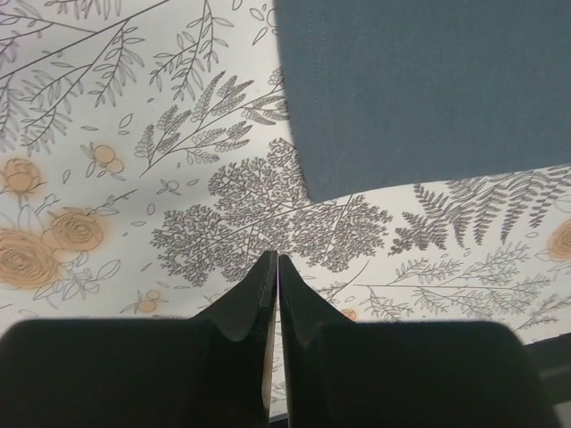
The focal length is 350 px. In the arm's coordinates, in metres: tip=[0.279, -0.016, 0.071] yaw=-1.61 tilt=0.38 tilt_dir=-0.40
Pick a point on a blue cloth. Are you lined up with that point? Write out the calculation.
Blue cloth: at (409, 91)
Spot straight below the gripper: (262, 198)
Offset right in the picture: about 0.076 m
Offset up in the picture: about 0.057 m
Picture right, in the arm's axes = (cos(yaw), sin(yaw)) = (cos(-1.61), sin(-1.61)) = (-0.039, -0.999)
Picture up, in the arm's axes = (-sin(yaw), cos(yaw)) = (0.999, -0.039)
Move = offset right * picture right + offset up * picture up = 0.076 * (-0.039, -0.999) + 0.057 * (0.999, -0.039) = (0.054, -0.078) m
Target = tip + move = (0.279, -0.016) + (0.054, -0.078) = (0.333, -0.094) m
Length of the move = sqrt(0.054^2 + (-0.078)^2) = 0.095 m
Lined up (within 0.02 m)? 0.095 >= 0.02, so no
